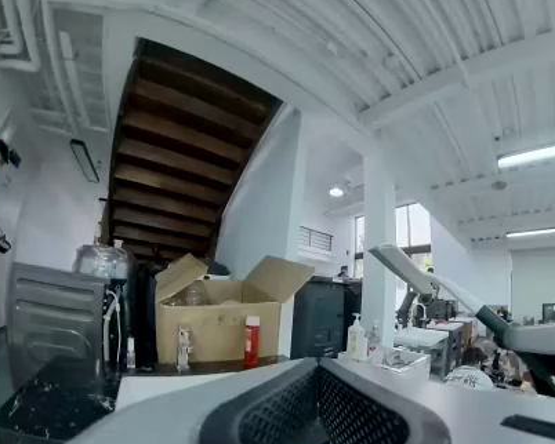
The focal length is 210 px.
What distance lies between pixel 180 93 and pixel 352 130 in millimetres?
1535

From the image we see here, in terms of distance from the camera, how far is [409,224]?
5.660m

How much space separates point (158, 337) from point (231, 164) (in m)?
1.800

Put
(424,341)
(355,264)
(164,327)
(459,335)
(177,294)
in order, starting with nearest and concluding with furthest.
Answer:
(164,327) → (177,294) → (424,341) → (459,335) → (355,264)

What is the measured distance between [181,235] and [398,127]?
289.0cm

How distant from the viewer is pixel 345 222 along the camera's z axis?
5.975 meters

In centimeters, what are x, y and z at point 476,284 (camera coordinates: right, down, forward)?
(508.5, 145.2, 369.7)

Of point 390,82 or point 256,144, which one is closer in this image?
point 390,82

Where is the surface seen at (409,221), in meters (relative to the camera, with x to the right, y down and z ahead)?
(4.057, -0.133, 5.693)

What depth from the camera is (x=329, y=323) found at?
1.503 m

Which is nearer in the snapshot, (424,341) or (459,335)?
(424,341)

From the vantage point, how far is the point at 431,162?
7.476ft

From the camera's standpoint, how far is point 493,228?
10.074 feet

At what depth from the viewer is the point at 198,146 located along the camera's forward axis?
6.354 ft

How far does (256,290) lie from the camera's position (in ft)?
4.081

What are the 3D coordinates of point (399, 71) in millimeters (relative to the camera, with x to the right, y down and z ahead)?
(940, -1310, 1396)

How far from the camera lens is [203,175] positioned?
2135mm

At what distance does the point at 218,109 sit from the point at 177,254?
73.78 inches

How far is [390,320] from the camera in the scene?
4.765 feet

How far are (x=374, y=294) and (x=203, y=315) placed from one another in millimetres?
1385

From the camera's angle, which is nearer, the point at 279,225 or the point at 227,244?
the point at 279,225

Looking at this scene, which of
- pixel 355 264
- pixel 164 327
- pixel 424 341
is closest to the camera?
pixel 164 327

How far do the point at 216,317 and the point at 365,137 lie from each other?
6.340 ft
